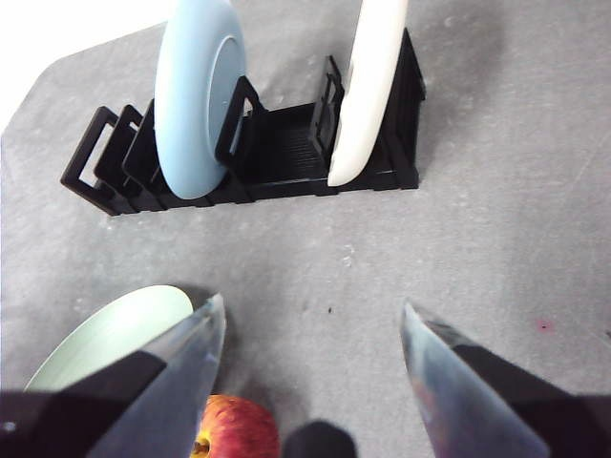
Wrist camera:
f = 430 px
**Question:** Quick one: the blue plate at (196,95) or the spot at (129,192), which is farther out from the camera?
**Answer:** The spot at (129,192).

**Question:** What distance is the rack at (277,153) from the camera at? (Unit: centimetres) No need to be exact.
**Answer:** 48 cm.

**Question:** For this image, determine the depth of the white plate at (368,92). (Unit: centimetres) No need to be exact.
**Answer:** 26 cm.

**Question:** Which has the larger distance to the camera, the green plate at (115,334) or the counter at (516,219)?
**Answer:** The green plate.

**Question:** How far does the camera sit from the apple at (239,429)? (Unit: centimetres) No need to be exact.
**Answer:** 28 cm.

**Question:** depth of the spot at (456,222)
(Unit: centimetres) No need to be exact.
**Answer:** 35 cm.

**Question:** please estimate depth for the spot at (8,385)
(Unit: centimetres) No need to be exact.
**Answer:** 49 cm.

